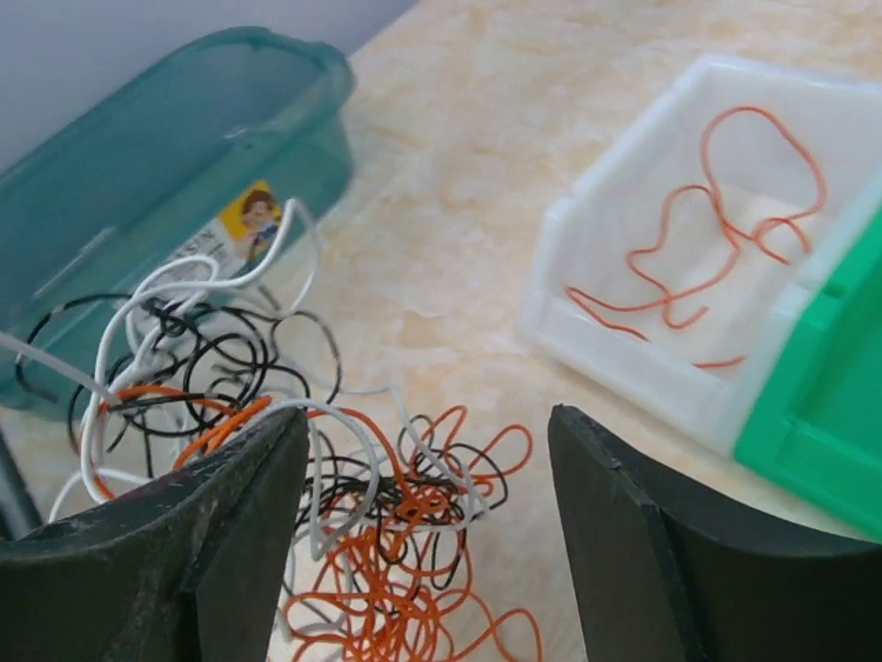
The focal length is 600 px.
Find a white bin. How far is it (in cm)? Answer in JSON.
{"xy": [866, 124], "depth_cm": 28.1}
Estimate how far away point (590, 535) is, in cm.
11.1
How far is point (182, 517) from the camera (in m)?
0.080
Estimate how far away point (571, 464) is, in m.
0.128
